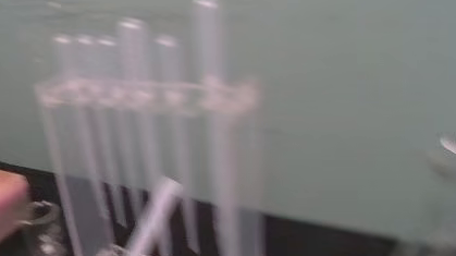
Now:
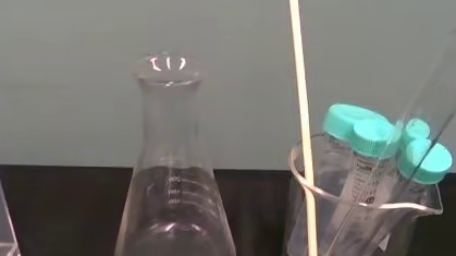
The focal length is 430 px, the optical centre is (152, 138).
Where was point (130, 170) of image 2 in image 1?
[368, 235]
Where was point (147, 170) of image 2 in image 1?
[424, 253]
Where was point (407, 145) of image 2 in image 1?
out of view
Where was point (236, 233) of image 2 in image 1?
out of view
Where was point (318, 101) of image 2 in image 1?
out of view
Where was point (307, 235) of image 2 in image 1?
out of view
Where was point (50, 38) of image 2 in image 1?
[277, 87]
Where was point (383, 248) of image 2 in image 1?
out of view
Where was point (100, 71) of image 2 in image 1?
[324, 122]
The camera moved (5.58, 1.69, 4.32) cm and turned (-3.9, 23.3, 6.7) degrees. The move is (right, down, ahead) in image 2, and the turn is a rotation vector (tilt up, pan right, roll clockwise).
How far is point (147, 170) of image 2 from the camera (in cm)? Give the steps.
Match in image 1: (424, 253)
Lens distortion: small
With the camera's turn undone = (424, 253) rotated by (3.9, -23.3, -6.7) degrees = (226, 189)
Parallax in x = 226 - 147 = 79 px
Pixels from centre = 226 - 152 = 74 px
Depth = (focal length · move right - pixels from centre · move ahead) / parallax = (430 · 5.58 - 74 · 4.32) / 79 = (2399.4 - 319.68) / 79 = 2079.72 / 79 = 26.3 cm
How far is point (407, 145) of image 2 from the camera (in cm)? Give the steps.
Match in image 1: out of view, so can't triangulate
Depth by eye ≈ 21.0 cm
